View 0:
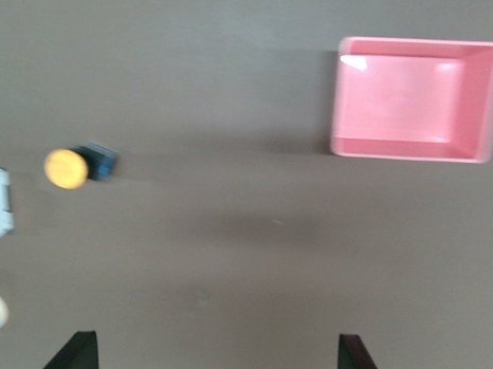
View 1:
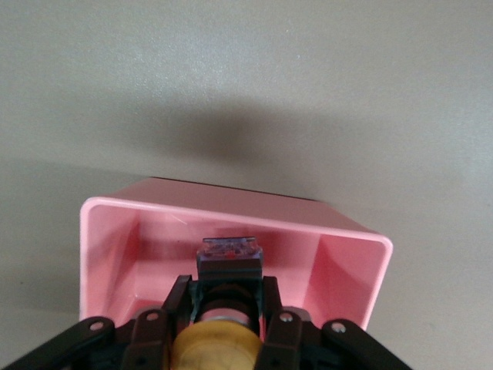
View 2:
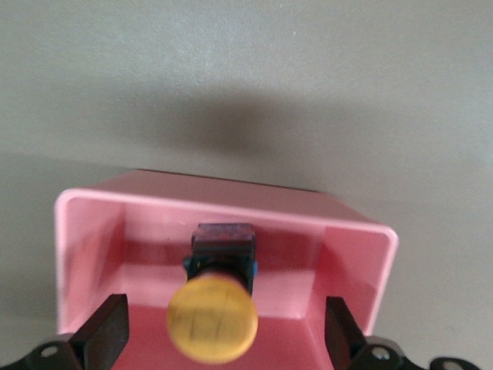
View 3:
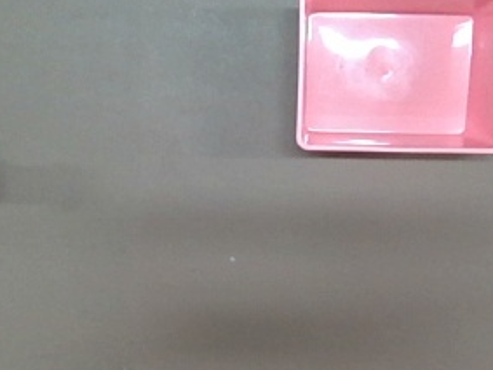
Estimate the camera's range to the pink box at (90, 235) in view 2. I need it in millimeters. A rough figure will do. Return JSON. {"value_mm": 161}
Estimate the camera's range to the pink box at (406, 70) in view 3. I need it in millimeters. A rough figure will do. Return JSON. {"value_mm": 530}
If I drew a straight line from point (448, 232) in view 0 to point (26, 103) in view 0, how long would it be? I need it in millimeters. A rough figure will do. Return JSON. {"value_mm": 515}
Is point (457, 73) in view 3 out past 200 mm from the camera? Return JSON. {"value": true}
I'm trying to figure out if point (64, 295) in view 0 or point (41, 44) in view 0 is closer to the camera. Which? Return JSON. {"value": "point (41, 44) in view 0"}
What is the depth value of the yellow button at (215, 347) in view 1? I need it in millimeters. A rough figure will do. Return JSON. {"value_mm": 106}
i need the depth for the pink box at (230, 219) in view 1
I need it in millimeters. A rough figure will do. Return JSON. {"value_mm": 139}
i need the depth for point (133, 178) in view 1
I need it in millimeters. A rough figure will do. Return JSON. {"value_mm": 199}
